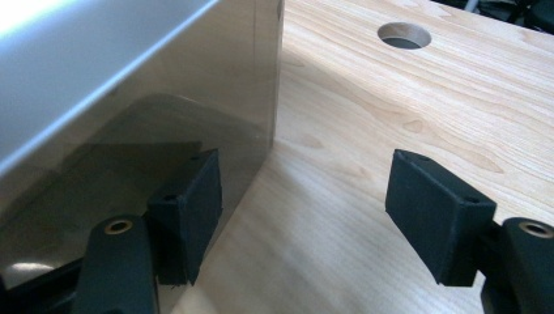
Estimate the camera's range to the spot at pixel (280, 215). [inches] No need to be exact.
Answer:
6
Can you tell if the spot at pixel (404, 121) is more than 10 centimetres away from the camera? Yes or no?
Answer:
yes
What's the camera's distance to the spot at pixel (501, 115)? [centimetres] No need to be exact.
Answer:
20
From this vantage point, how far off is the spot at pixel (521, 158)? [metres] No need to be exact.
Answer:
0.18
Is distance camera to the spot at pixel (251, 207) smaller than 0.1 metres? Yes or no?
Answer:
no
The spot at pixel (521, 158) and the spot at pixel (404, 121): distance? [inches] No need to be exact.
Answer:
3
